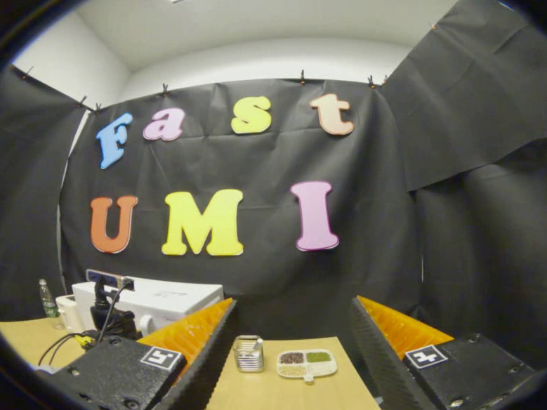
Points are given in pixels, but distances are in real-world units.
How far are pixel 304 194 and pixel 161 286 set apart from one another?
0.66 metres

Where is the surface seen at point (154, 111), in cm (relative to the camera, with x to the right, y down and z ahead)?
(-69.7, -62.0, 106.0)

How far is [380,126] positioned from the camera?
96.6 cm

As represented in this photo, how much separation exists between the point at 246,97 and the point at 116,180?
2.726 ft

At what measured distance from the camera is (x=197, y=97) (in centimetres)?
107.3

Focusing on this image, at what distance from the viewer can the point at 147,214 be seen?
0.91 meters

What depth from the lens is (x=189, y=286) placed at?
0.65m

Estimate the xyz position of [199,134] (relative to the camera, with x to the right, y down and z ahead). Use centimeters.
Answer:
(-36.6, -39.2, 100.4)

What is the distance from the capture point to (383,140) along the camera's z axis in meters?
0.94

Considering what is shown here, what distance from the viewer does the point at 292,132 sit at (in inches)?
38.76

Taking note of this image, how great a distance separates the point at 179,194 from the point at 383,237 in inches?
35.35

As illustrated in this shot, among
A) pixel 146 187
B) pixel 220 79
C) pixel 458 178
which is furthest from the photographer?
pixel 220 79

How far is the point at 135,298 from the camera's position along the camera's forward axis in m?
0.45

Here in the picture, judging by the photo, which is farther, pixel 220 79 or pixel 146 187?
pixel 220 79

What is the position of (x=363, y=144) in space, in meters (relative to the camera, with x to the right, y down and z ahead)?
(0.405, -0.315, 0.929)

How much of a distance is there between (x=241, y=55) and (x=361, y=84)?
1081 mm

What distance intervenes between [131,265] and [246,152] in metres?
0.78

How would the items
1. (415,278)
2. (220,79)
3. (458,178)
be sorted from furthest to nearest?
1. (220,79)
2. (415,278)
3. (458,178)

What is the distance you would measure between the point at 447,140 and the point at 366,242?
57.2cm

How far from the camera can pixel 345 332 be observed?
734 mm

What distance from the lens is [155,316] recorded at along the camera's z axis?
40.4 centimetres

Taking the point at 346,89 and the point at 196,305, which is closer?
the point at 196,305

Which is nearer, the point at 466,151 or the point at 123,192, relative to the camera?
the point at 466,151
